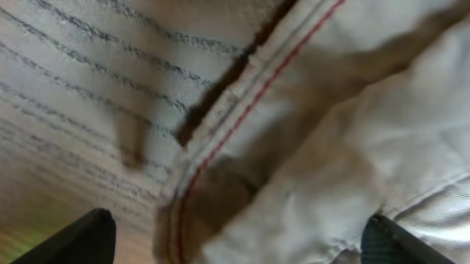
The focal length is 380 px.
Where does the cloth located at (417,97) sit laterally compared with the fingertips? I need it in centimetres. 3.6 cm to the right, approximately.
